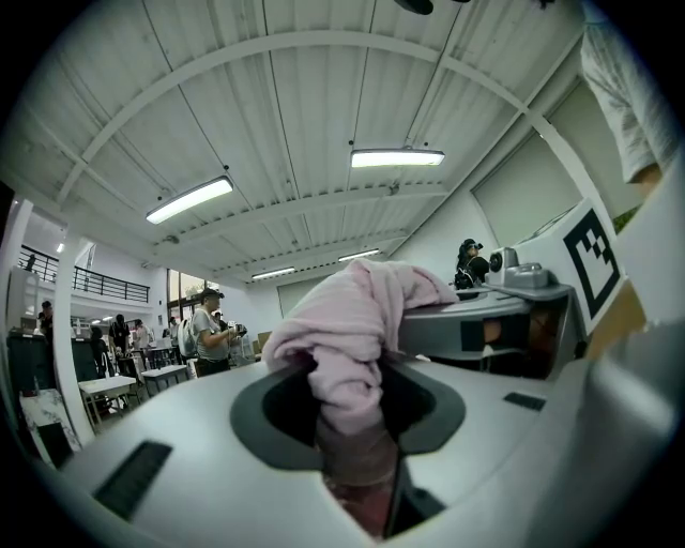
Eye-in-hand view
Question: what's the gap in depth from the spot at 255,158 to the spot at 216,257
(Unit: feet) Digits only.
Answer: 5.6

Question: Which sits further from the lens, the spot at 271,259 or the spot at 394,153?
Answer: spot at 271,259

Question: Say how far the spot at 216,257 is from the spot at 467,195. (Unit: feet) Digits only.
Answer: 17.4

Question: The spot at 467,195 — depth, in feet? Digits only.
Answer: 7.8

Question: Say the depth of the spot at 286,202. (Unit: feet) Digits only.
Answer: 7.3

